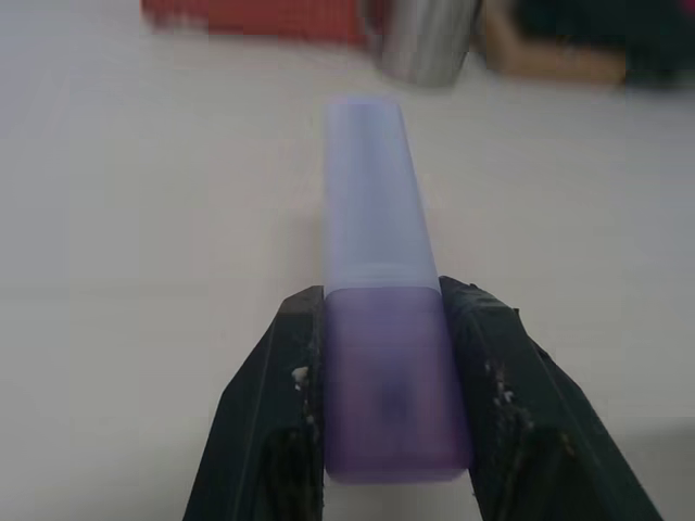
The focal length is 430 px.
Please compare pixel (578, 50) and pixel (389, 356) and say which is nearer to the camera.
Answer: Pixel (389, 356).
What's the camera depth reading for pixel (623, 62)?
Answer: 395 mm.
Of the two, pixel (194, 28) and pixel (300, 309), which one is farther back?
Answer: Pixel (194, 28).
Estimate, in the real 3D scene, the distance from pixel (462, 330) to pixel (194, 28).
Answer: 370 mm.
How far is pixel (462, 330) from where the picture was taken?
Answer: 77 mm.
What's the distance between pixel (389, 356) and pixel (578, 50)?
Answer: 419 mm.
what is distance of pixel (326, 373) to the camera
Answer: 77 mm.
